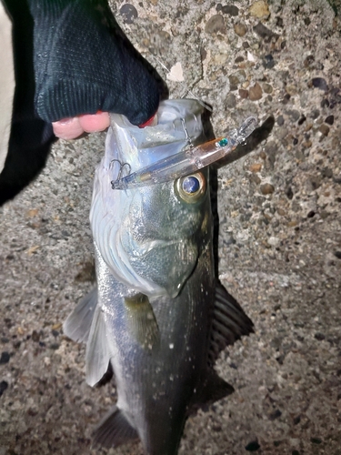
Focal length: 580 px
1. Say how far the spot at pixel (279, 289) is from the minnow lure seen at (187, 158). Use millimeters.
147 millimetres.
2. distance from camera to the minnow lure seen at (187, 158) in millimeters?
349 millimetres.
3. Compute the norm of the vector from the spot at pixel (172, 266) to the spot at pixel (338, 259). Use millimeters.
135 millimetres.
4. Checking: how far is the spot at pixel (172, 266) from my camera right now in millimeters?
372 millimetres.
5. How far from the camera would you say the spot at pixel (157, 240) is in millimeters?
365 millimetres.
6. How far off is the spot at pixel (338, 259) from whoever took this picture in millimeters?
429 millimetres.
7. camera to the spot at pixel (279, 289) distance pls
Use millimeters.
441 millimetres.
